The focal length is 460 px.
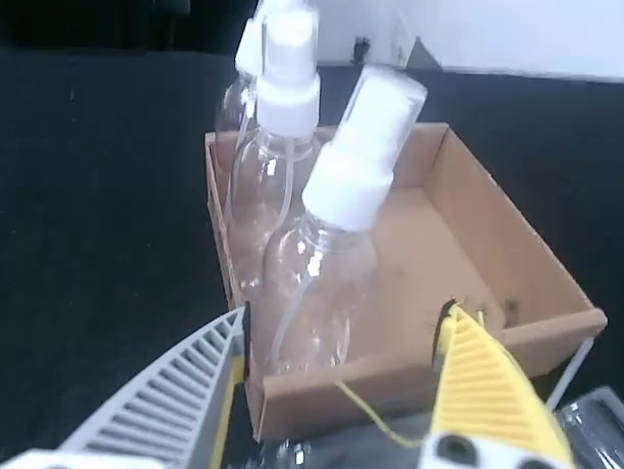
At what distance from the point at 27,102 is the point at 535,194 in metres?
0.399

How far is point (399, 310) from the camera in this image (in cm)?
26.9

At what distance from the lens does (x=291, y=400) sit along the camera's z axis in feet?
0.574

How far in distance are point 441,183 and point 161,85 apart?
0.805 feet

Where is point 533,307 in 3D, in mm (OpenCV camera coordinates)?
(118, 39, 252)

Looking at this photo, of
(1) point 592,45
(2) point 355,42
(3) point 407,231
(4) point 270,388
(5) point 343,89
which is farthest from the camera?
(2) point 355,42

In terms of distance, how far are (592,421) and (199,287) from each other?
0.213m

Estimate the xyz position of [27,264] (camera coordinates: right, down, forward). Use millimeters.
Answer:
(-157, 17, 252)

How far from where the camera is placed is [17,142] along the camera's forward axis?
317 mm

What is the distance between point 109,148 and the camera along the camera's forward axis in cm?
32.6

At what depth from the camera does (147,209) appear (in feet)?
0.960

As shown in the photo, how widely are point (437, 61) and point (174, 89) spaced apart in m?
1.021

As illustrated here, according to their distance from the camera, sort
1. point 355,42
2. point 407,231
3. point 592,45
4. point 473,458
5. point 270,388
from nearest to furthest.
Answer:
1. point 473,458
2. point 270,388
3. point 407,231
4. point 592,45
5. point 355,42

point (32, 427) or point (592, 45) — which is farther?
point (592, 45)

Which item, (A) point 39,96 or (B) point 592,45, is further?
(B) point 592,45

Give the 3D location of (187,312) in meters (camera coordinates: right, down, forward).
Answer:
(-0.066, 0.042, 0.246)

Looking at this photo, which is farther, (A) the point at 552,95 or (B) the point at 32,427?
(A) the point at 552,95

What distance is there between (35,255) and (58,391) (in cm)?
8.7

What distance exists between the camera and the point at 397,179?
1.095 ft

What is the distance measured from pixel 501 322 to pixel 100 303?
0.222 meters

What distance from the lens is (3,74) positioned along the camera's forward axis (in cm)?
36.7

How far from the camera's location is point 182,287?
256 millimetres

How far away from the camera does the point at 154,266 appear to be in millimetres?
263
